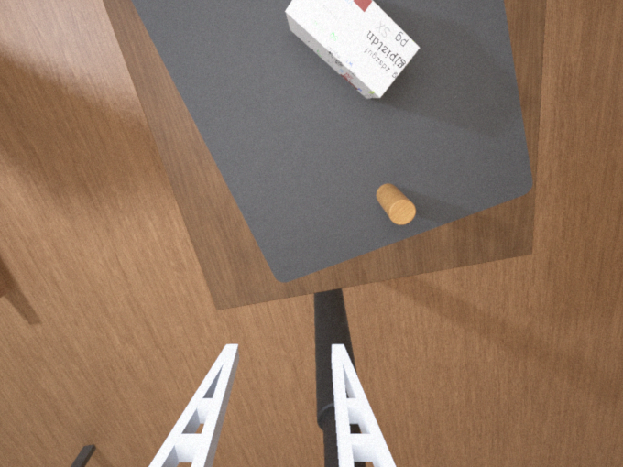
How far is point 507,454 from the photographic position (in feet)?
6.276

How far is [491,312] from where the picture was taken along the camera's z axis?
1543mm

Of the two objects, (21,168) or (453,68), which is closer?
(453,68)

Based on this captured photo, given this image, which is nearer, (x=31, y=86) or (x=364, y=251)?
(x=364, y=251)

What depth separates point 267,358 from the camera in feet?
5.356

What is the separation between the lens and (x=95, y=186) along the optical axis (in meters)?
1.306

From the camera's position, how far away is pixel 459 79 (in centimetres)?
41.8

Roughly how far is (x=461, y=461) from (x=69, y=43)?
8.960 ft

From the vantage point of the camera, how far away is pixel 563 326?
157.6 cm

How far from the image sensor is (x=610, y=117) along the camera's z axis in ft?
4.009

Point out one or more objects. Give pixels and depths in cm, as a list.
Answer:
- cylinder [396, 204]: 39.1 cm
- box [351, 36]: 32.1 cm

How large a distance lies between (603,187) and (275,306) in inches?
57.39

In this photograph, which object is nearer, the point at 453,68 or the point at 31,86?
the point at 453,68

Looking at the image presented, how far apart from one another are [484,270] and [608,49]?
90.7cm

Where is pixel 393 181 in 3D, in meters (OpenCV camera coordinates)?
(0.116, -0.073, 0.466)

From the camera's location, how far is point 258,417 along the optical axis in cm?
178.1

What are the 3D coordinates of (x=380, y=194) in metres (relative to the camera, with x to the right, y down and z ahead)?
(0.094, -0.053, 0.449)

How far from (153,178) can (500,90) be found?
1.226 meters
